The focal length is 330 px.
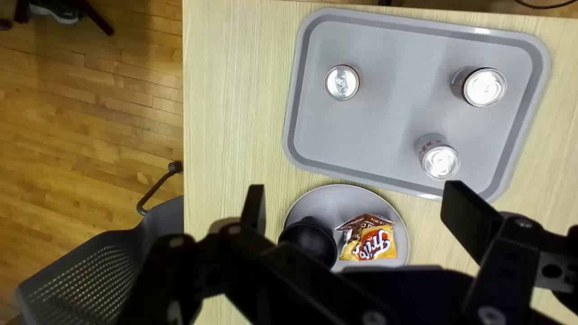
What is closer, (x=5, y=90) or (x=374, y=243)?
(x=374, y=243)

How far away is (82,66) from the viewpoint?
159.5cm

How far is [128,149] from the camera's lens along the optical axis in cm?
165.8

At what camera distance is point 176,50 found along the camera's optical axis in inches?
57.12

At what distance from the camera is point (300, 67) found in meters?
0.619

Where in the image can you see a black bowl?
[311, 246]

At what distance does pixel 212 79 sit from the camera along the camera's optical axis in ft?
2.234

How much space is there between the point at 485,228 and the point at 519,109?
538mm

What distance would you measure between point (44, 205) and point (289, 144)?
1.924 m

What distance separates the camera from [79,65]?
5.238ft

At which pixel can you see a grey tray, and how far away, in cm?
(388, 117), 61.2 cm

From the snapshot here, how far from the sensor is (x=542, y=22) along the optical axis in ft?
1.682

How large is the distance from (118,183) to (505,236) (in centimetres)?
190.5

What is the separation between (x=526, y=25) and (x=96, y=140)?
1.808m

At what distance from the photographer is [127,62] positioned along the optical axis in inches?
60.14

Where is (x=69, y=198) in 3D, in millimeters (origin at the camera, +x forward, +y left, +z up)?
(1850, 1247, -225)

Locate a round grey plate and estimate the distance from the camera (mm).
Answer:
[334, 198], 682 mm

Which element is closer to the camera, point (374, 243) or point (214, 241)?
point (214, 241)

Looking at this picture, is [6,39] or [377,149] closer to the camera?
[377,149]

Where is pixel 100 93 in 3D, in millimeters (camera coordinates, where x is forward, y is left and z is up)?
(1610, 933, 320)
